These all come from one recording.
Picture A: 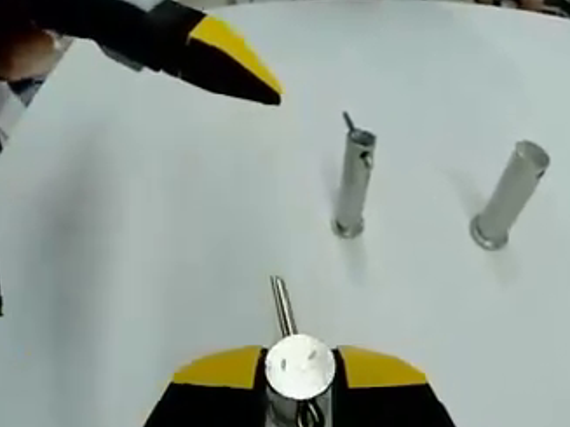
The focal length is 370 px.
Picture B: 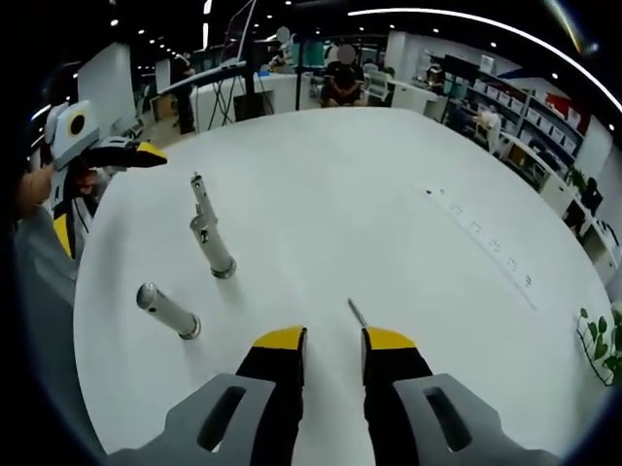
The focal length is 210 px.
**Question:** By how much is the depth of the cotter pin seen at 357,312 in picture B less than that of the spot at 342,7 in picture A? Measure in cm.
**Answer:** 26.3

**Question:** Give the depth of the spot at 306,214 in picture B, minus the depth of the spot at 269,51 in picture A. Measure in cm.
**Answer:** -10.5

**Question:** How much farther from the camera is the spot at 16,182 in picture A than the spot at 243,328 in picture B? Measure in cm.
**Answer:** 8.8

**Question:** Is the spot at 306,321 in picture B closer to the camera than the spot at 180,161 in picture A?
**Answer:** yep

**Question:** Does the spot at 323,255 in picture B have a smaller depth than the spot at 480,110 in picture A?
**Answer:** yep

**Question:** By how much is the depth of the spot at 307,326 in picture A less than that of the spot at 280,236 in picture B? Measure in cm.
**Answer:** 4.7

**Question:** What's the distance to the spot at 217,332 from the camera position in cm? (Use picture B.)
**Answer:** 14.0

